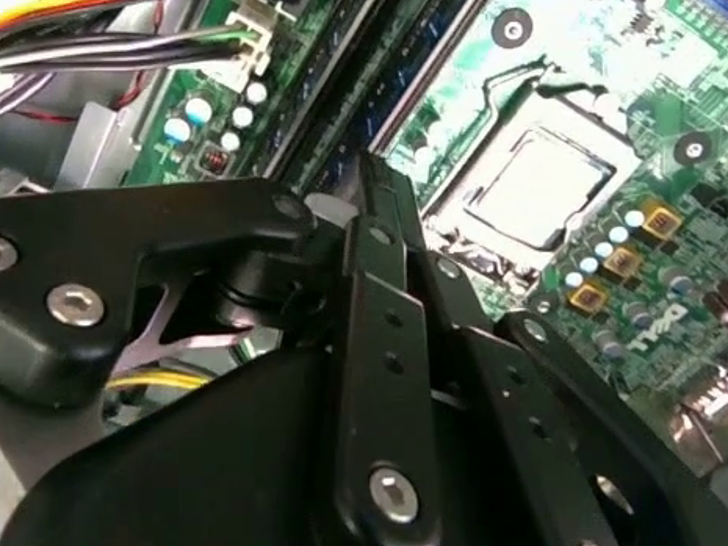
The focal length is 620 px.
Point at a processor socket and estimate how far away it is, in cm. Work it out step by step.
Location: (550, 166)
Endpoints: (471, 245), (593, 115)
Span in the image = sqrt((593 - 471)^2 + (245 - 115)^2) = 178 px
Real span: about 5.7 cm
Depth = focal length * real span / span in the image = 620 * 5.7 / 178 = 19.9 cm
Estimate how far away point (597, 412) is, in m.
0.102
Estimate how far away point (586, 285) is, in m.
0.221
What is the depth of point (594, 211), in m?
0.207
